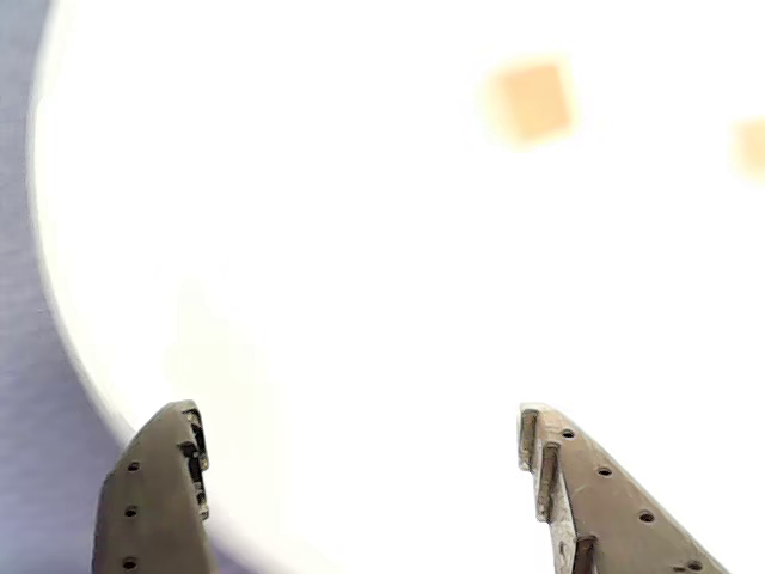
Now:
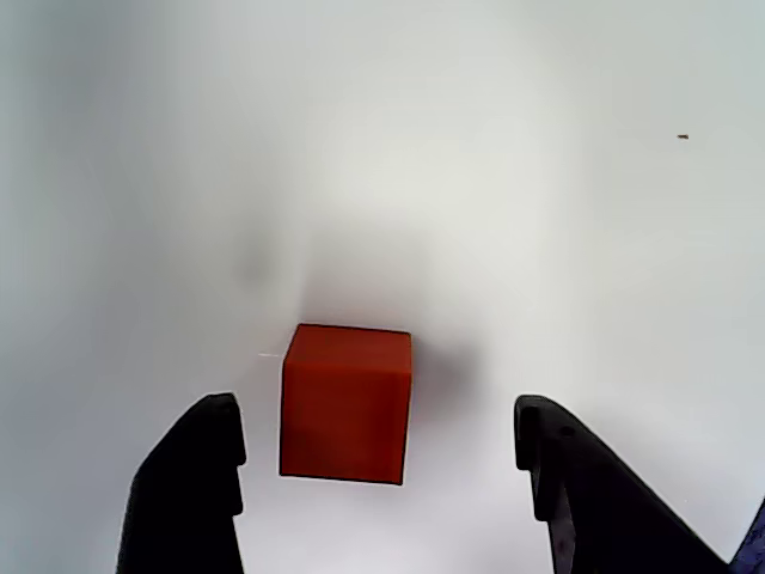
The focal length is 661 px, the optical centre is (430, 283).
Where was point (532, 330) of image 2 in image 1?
out of view
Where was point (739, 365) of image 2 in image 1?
out of view
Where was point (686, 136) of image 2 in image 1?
out of view
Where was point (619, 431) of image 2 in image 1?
out of view
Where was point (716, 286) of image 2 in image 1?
out of view
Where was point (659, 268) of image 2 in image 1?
out of view
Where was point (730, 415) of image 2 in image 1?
out of view
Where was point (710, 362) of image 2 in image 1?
out of view
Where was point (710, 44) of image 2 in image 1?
out of view
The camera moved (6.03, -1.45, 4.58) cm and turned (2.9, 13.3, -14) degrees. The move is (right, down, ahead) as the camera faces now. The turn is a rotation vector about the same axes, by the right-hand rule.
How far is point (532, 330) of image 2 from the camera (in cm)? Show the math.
Match in image 1: out of view, so can't triangulate
Depth by eye ≈ 12.4 cm
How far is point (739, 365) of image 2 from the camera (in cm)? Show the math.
Match in image 1: out of view, so can't triangulate
Depth by eye ≈ 12.8 cm
